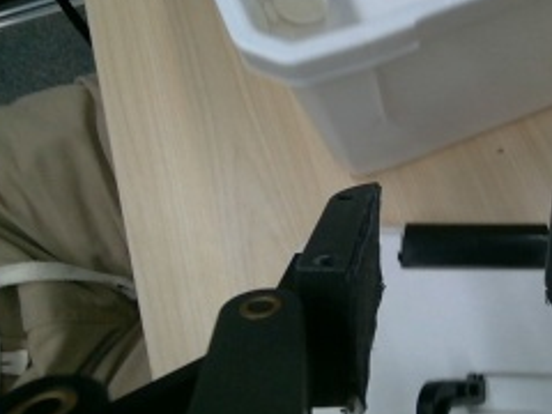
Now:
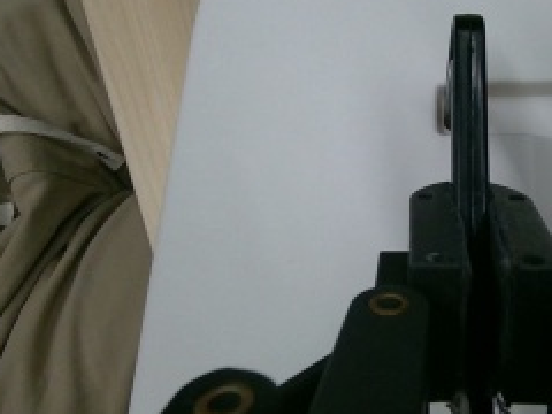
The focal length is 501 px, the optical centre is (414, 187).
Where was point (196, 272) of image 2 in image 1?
out of view
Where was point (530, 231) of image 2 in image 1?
out of view
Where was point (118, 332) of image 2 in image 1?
out of view
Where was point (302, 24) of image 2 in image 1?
hidden
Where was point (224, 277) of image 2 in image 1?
out of view
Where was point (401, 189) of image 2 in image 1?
out of view
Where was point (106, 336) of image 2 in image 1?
out of view
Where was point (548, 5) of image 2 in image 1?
out of view
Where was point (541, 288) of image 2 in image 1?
on the gripper
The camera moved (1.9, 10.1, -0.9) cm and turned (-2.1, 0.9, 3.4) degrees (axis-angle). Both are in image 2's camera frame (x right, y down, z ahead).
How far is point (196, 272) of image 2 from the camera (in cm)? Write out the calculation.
Same point in image 1: out of view, so can't triangulate
Depth ≈ 12.9 cm
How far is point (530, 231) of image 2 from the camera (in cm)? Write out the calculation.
Same point in image 1: out of view, so can't triangulate
Depth ≈ 8.5 cm
